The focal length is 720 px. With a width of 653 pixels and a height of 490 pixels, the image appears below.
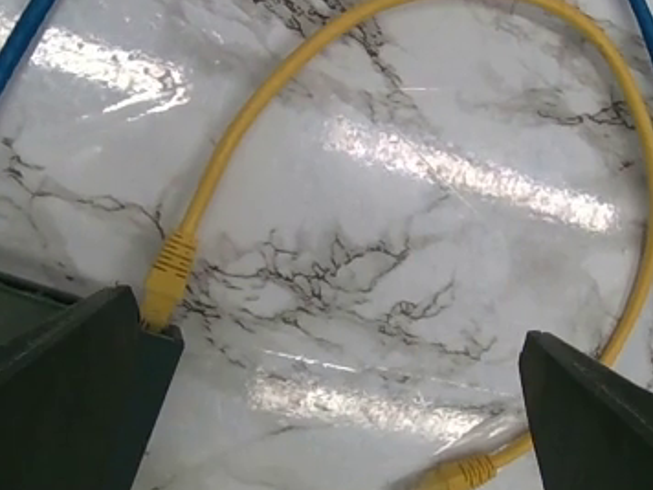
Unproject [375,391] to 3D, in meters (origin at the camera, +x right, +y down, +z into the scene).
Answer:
(0.020, 0.059, 0.285)

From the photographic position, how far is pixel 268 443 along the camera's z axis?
10.90 inches

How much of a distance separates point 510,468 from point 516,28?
0.18 m

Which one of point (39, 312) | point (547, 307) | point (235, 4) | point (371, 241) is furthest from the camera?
point (547, 307)

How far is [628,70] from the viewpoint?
0.962 ft

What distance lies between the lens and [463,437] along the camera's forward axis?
0.980ft

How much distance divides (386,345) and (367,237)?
44 mm

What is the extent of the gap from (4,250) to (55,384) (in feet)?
0.46

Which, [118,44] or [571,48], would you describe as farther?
[571,48]

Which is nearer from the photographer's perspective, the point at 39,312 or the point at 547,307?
the point at 39,312

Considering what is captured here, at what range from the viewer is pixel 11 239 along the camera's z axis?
243mm

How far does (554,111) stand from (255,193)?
4.96 inches

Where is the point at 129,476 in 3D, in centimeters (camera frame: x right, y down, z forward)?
(-6.7, 7.9, 24.5)

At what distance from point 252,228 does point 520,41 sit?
0.13 metres

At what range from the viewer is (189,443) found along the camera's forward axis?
0.882ft

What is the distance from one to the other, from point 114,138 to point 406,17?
11.5cm

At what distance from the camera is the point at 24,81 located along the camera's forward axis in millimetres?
238

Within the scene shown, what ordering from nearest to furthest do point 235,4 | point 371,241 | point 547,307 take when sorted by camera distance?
point 235,4 < point 371,241 < point 547,307

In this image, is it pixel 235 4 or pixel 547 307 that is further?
pixel 547 307

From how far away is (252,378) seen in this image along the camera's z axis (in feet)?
0.89

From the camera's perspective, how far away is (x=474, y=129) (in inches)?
11.04

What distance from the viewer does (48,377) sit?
0.12 metres

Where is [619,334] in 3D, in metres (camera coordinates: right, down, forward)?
(0.128, 0.039, 0.309)
